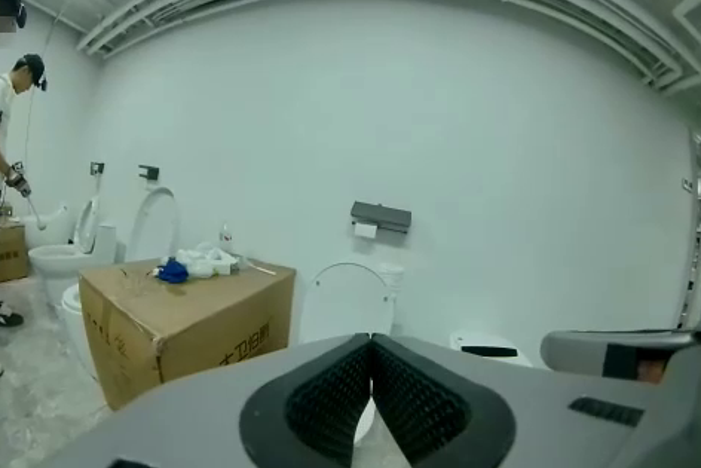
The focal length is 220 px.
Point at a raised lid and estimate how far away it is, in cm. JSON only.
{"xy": [346, 290], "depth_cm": 85.5}
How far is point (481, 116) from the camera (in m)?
1.06
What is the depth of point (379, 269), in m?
0.89
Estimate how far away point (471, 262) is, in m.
1.08
